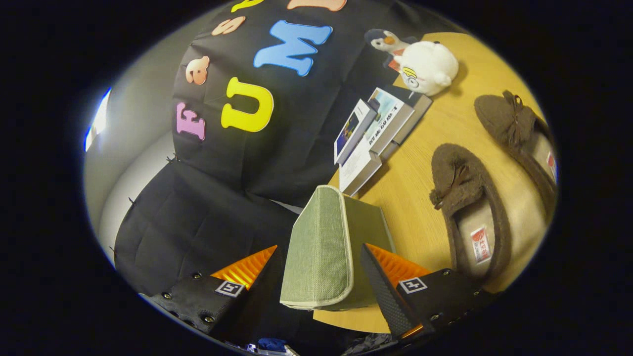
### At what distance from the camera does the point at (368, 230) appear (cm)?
The camera is 29.8 centimetres from the point at (368, 230).

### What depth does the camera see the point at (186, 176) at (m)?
It's about 0.936 metres away.

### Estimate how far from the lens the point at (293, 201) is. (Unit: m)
About 1.192 metres from the camera.

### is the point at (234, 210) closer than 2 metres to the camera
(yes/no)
Yes

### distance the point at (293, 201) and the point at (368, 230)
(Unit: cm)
roughly 94.4 centimetres

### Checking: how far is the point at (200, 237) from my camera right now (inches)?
Its depth is about 28.2 inches.

